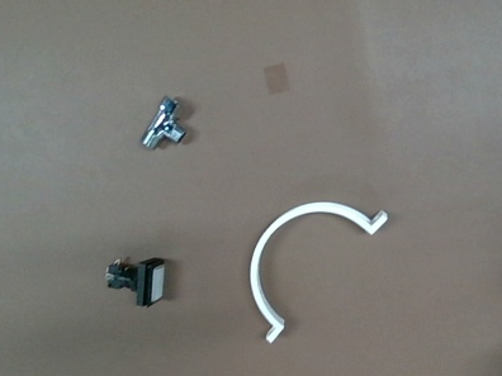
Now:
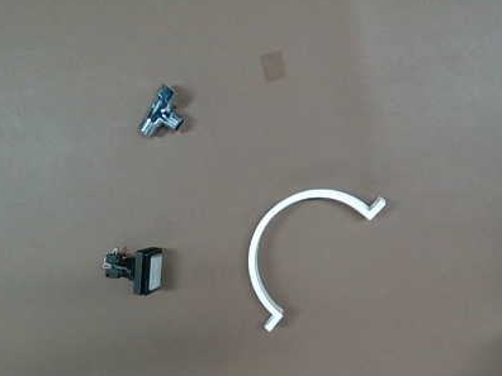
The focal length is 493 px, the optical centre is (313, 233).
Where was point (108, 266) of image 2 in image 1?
[110, 276]
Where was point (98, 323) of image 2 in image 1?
[100, 332]
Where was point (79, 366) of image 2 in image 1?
[82, 374]
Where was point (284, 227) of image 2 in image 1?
[286, 240]
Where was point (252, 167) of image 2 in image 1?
[255, 180]
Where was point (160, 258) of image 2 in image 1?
[162, 270]
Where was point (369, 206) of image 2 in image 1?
[371, 221]
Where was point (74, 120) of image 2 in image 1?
[75, 131]
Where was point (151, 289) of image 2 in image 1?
[153, 300]
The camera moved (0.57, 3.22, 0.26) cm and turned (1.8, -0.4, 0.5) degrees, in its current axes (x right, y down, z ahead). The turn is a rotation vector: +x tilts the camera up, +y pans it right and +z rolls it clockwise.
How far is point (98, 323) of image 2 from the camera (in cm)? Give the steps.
Same point in image 1: (100, 332)
Lens distortion: small
With the camera's turn undone = (100, 332) rotated by (-1.8, 0.4, -0.5) degrees = (104, 350)
Parallax in y = 350 − 323 = 27 px
Pixels from centre = 350 − 233 = 117 px
Depth = (focal length × move down − pixels from centre × move ahead) / parallax = (493 × 3.22 − 117 × 0.26) / 27 = (1587.46 − 30.42) / 27 = 1557.04 / 27 = 57.7 cm
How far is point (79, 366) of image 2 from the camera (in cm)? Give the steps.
Same point in image 1: (82, 374)
Lens distortion: small
With the camera's turn undone = (82, 374) rotated by (-1.8, 0.4, -0.5) degrees = (85, 392)
Parallax in y = 392 − 366 = 26 px
Pixels from centre = 392 − 233 = 159 px
Depth = (focal length × move down − pixels from centre × move ahead) / parallax = (493 × 3.22 − 159 × 0.26) / 26 = (1587.46 − 41.34) / 26 = 1546.12 / 26 = 59.5 cm
